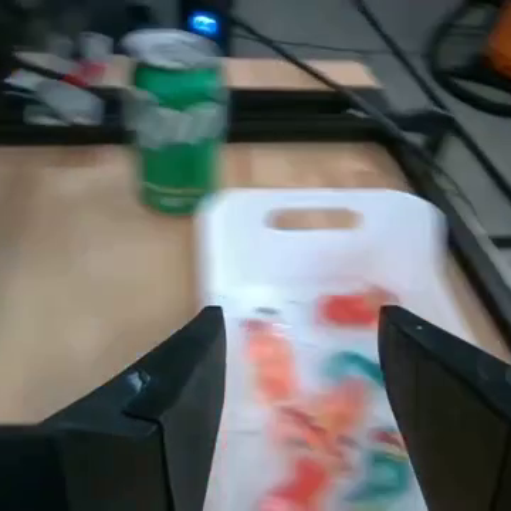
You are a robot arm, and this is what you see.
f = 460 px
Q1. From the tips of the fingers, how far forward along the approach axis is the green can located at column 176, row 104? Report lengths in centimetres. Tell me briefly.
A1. 20.8 cm in the pointing direction.

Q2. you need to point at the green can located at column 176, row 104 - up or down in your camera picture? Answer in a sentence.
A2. I'd say up.

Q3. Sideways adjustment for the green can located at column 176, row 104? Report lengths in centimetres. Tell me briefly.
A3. 6.9 cm left, roughly.

